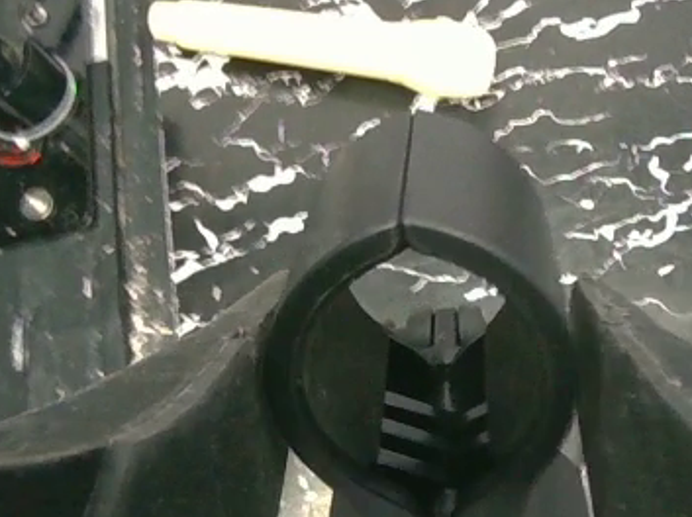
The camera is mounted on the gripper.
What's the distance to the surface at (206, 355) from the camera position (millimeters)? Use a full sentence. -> The estimated depth of the surface at (206, 355) from the camera is 104 mm.
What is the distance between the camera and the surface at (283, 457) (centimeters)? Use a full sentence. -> The camera sees the surface at (283, 457) at a depth of 13 cm.
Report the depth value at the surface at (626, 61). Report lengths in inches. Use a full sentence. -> Relative to the camera, the surface at (626, 61) sits at a depth of 18 in.
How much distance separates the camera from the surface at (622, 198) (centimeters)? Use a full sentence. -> The camera is separated from the surface at (622, 198) by 44 cm.
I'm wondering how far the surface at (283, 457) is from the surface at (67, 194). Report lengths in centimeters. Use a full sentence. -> The 3D distance between the surface at (67, 194) and the surface at (283, 457) comes to 44 cm.
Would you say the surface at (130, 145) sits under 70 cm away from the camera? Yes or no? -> Yes
